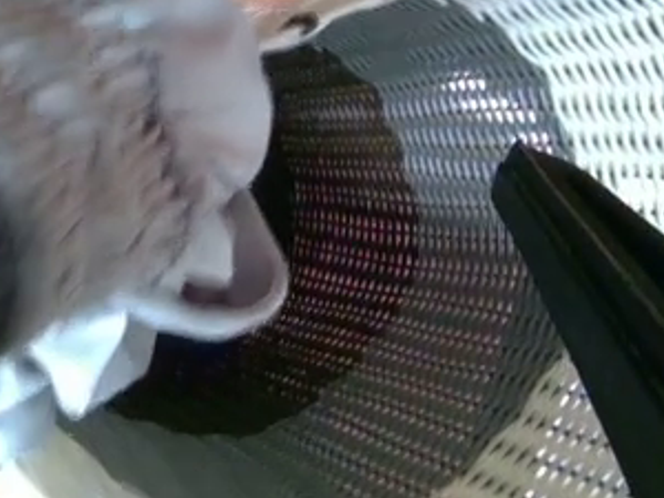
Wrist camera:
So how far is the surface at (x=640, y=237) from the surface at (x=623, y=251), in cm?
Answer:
0.4 cm.
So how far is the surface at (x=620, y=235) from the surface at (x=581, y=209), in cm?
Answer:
0.9 cm.
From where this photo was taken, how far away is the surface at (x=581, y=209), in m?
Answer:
0.143 m.
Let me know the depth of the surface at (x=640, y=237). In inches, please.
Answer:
5.3 in.
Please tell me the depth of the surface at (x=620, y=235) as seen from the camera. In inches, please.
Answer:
5.4 in.
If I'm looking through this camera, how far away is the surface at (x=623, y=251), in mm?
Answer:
135 mm.
